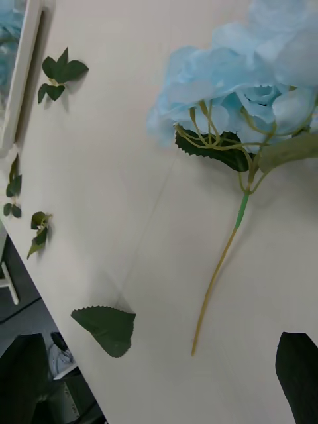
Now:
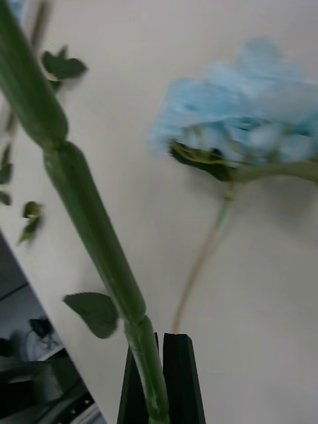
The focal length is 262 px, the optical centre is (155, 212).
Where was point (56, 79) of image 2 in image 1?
[58, 83]
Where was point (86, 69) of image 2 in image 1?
[86, 69]
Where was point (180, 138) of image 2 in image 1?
[186, 123]
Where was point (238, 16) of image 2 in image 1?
out of view
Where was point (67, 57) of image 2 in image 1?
[68, 60]
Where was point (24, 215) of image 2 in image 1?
[33, 226]
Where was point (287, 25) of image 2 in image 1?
out of view
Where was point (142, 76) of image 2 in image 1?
[144, 67]
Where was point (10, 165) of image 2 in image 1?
[19, 177]
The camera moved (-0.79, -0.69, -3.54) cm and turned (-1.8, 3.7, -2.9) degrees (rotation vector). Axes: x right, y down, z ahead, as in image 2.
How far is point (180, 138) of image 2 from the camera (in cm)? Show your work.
In image 1: (186, 123)
Lens distortion: small
Without the rotation = (186, 123) rotated by (1.8, -3.7, 2.9) degrees = (174, 116)
Parallax in y = 116 - 138 = -22 px
Pixels from centre = 116 - 212 = -96 px
Depth = (focal length · move down - pixels from centre · move ahead) / parallax = (262 · (-0.69) - (-96) · (-3.54)) / (-22) = (-180.78 - 339.84) / (-22) = -520.62 / (-22) = 23.7 cm
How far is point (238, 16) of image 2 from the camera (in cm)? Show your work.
In image 1: out of view, so can't triangulate
Depth by eye ≈ 26.4 cm
